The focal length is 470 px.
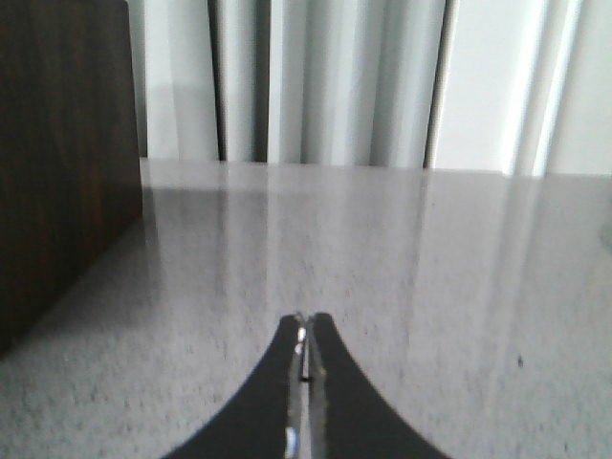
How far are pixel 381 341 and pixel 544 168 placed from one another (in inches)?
21.91

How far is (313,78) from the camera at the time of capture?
710 mm

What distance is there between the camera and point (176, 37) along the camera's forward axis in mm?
659

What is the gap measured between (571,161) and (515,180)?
11.1 centimetres

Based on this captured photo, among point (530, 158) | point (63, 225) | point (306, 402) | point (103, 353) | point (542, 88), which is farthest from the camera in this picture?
point (530, 158)

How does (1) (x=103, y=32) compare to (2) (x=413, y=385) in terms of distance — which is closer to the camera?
(2) (x=413, y=385)

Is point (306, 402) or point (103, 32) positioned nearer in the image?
point (306, 402)

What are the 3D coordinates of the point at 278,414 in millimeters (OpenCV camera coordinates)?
(-5, 30, 73)

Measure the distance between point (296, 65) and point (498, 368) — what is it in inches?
21.01

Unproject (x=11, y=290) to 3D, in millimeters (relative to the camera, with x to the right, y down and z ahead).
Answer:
(-173, 41, 275)

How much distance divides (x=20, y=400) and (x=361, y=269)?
0.25 metres

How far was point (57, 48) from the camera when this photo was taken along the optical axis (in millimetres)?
307

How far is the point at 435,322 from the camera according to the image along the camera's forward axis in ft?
1.05

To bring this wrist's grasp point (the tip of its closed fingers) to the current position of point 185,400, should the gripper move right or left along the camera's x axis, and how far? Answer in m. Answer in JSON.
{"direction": "left", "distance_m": 0.065}

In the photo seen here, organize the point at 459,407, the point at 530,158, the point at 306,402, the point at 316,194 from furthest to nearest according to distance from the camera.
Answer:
the point at 530,158 > the point at 316,194 > the point at 459,407 > the point at 306,402

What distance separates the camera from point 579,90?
68.8cm

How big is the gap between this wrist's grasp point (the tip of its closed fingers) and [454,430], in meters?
0.15

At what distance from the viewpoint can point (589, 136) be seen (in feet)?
2.35

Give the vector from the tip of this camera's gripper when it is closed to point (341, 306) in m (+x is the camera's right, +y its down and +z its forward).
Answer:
(0.022, 0.031, 0.219)

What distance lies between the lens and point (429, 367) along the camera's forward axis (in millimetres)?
276

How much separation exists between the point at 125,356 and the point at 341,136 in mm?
529

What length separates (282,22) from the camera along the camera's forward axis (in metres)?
0.66

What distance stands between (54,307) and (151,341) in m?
0.08

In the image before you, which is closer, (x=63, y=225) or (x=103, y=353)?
(x=103, y=353)

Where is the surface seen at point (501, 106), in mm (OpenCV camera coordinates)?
(289, -170, 709)

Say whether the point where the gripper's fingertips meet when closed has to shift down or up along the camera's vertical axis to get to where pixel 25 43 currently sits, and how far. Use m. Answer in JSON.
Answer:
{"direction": "up", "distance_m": 0.133}

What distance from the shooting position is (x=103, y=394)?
0.806ft
